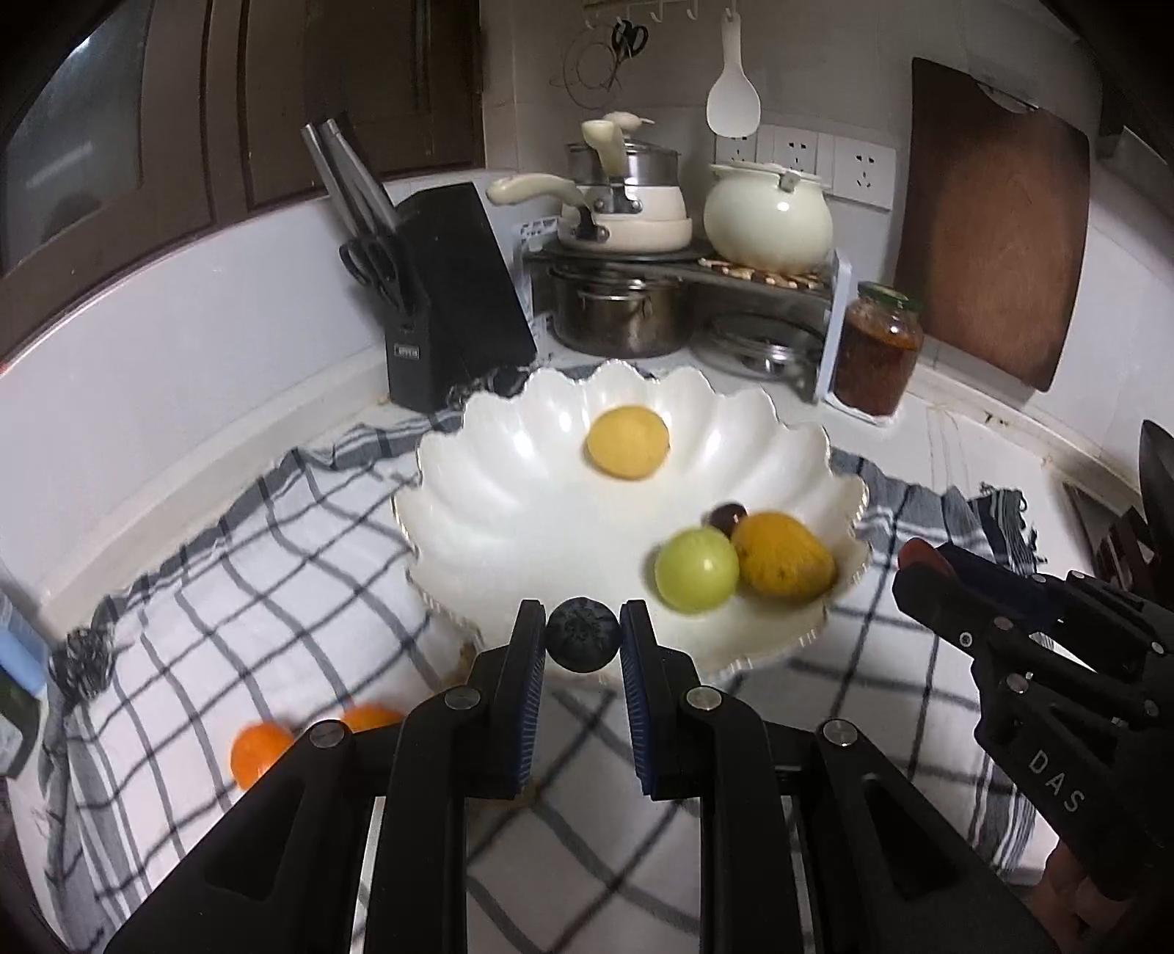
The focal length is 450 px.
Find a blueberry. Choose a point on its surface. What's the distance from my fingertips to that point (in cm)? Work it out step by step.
Where the fingertips would meet: pixel (581, 616), depth ≈ 13.1 cm
Blueberry: pixel (580, 634), depth ≈ 11.8 cm
Forward = object depth − fingertip depth = 11.8 − 13.1 = -1.3 cm
Right of the fingertips ≈ 0.0 cm
Down from the fingertips ≈ 0.2 cm
Straight-line distance = √(forward² + right² + down²) = √((-1.3)² + 0.0² + 0.2²) = 1.3 cm
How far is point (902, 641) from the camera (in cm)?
23.0
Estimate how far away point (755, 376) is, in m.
0.521
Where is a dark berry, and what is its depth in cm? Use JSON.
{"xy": [727, 514], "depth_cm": 28.6}
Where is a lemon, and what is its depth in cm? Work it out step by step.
Location: (625, 439)
Edge pixels: (585, 442), (668, 442)
Apparent size = 668 − 585 = 83 px
Actual size ≈ 6.2 cm
Distance = focal length × actual size ÷ apparent size = 450 × 6.2 ÷ 83 = 33.6 cm
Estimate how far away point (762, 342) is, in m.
0.462
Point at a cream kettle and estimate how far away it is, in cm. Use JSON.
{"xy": [768, 216], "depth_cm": 38.7}
